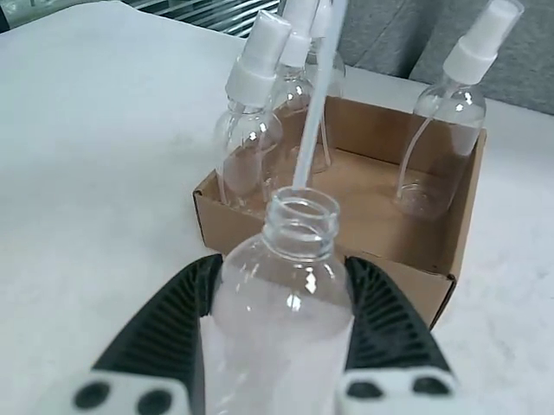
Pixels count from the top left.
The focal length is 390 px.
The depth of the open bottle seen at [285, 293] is 0.122 meters.
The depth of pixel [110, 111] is 0.402 meters.
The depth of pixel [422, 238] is 0.274 meters.
